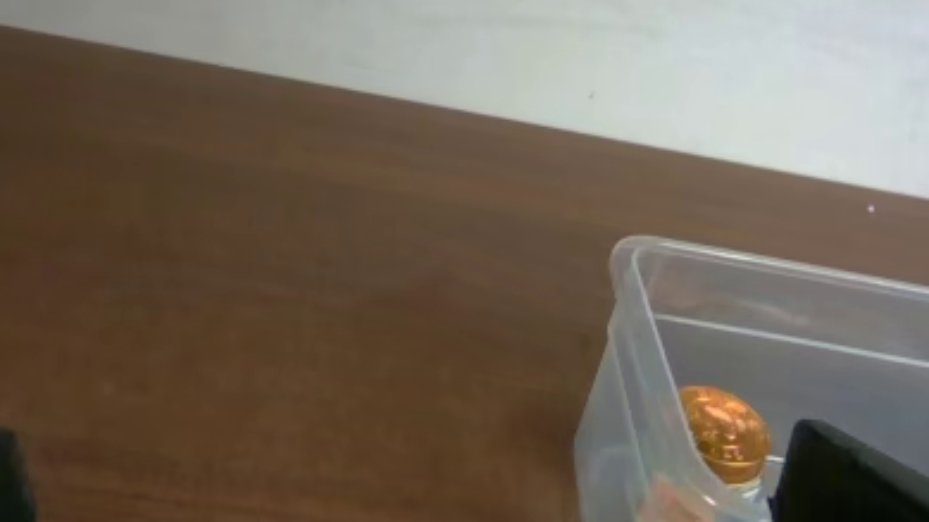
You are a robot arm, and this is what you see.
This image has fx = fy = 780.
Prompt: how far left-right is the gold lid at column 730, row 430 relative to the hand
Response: right: 11.8 cm

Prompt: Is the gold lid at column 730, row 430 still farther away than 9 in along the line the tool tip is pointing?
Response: no

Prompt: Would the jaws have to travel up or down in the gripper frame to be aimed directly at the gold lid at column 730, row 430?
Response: down

